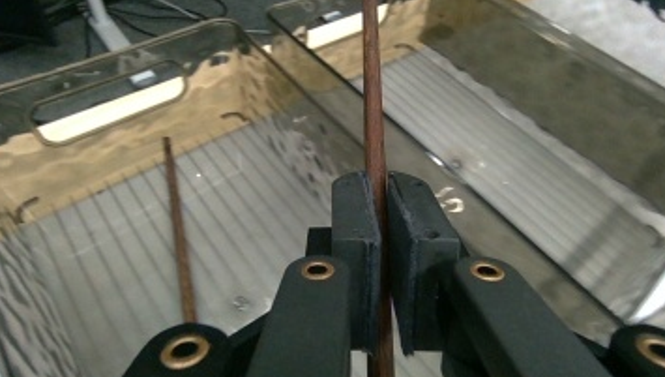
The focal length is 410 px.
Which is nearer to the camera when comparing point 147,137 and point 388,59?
point 147,137

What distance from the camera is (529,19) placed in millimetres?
283

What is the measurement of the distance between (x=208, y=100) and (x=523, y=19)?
22.8 cm

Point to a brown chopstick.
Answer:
[371, 87]

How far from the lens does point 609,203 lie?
28.2 cm

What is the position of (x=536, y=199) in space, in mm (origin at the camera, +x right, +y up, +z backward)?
(142, -8, -279)

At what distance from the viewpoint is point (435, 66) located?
355mm

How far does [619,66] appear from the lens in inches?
9.93

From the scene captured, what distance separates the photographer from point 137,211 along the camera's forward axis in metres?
0.24

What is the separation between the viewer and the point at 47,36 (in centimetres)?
111.3

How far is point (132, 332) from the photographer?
0.20m

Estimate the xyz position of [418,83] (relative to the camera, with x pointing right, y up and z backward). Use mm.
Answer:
(73, 89, -339)

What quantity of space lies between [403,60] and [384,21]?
40 mm

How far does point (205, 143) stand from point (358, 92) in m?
0.12

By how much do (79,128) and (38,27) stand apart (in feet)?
3.75

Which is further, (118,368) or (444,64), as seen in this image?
(444,64)

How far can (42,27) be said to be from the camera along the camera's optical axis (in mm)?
1090

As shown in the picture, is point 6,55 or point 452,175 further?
point 6,55
